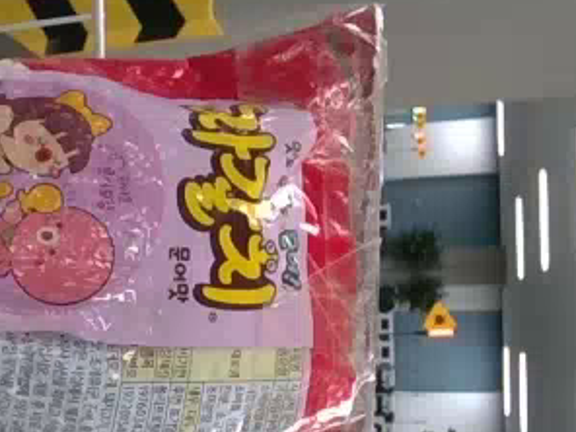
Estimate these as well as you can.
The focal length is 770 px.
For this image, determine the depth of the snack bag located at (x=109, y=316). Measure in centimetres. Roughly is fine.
19 centimetres
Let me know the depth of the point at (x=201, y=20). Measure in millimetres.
1387 millimetres
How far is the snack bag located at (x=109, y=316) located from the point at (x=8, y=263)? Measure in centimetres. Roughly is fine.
3 centimetres
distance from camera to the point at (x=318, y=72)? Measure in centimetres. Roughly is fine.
24 centimetres
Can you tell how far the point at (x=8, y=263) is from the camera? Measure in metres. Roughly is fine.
0.18 metres
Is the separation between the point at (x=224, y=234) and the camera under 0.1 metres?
Nope
